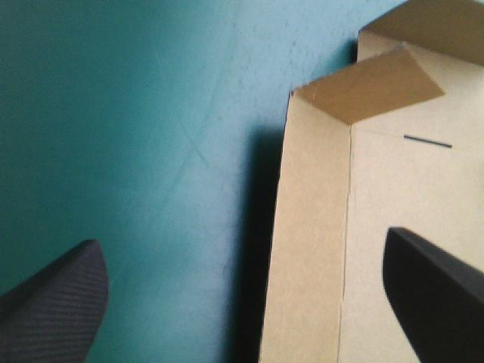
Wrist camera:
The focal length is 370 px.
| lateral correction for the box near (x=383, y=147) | Right |
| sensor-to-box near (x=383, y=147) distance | 37.3 cm |
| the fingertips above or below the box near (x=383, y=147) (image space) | Below |
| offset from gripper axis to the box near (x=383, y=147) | 14.4 cm to the right, then 4.6 cm down |
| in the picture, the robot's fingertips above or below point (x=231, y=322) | Above |
